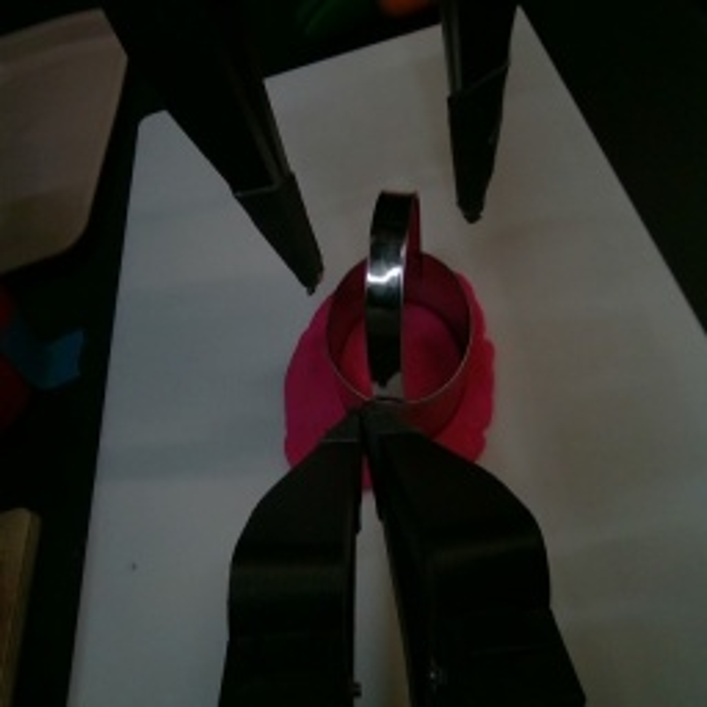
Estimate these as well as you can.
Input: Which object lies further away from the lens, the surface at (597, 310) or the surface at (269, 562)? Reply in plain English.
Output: That would be the surface at (597, 310).
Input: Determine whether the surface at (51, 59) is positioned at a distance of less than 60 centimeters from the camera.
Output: yes
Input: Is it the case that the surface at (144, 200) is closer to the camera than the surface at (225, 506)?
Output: no
